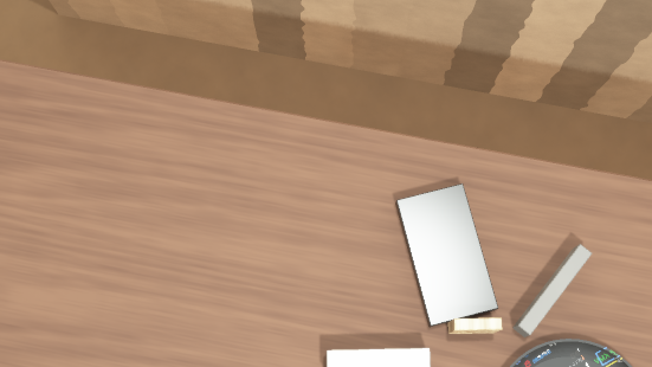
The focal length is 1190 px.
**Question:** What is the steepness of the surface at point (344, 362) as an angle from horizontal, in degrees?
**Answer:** 0

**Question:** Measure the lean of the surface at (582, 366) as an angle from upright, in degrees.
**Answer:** 90

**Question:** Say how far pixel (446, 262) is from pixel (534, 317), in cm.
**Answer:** 9.5

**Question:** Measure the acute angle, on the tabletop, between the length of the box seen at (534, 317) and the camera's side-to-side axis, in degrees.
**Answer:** 51

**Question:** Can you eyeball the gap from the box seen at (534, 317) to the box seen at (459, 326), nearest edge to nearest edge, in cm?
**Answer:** 1.8

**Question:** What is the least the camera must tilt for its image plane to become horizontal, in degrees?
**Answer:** 10

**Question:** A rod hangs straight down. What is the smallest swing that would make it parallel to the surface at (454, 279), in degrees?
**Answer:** 90

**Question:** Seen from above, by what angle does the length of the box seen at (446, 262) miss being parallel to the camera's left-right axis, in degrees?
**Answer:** 76

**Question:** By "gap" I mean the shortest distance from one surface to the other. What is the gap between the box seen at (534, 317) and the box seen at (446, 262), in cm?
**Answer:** 2.2

